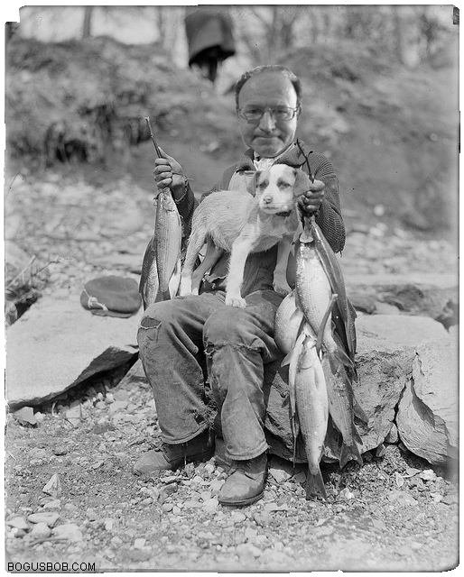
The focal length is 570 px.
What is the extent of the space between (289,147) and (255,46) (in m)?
11.9

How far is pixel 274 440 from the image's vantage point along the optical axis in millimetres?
3039

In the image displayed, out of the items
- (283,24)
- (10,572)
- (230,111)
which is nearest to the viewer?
(10,572)

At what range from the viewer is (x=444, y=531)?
2670mm

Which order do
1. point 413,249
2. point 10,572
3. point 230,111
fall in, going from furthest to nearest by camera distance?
1. point 230,111
2. point 413,249
3. point 10,572

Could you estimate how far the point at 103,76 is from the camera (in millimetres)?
9414

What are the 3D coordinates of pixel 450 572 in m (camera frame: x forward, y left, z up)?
(2.44, -0.93, -1.21)

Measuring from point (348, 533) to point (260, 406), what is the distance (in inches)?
27.3

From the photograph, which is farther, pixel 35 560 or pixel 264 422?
pixel 264 422

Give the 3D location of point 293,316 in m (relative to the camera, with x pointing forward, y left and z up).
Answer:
(2.71, -0.29, -0.13)

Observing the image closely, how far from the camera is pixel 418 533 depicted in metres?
2.63

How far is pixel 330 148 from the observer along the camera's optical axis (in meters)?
9.91

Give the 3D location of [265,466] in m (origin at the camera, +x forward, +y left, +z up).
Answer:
(2.90, -0.17, -0.90)

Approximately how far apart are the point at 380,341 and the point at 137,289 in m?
2.18

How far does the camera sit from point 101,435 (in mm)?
3650

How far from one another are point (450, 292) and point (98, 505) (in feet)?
12.9

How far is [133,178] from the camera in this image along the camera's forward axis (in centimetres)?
909

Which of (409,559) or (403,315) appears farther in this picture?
(403,315)

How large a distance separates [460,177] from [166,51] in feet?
28.2

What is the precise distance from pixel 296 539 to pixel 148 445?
4.04 feet

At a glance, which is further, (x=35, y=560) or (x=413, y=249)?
(x=413, y=249)

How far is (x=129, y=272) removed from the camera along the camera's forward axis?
5.68 m

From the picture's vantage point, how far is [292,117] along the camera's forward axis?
128 inches
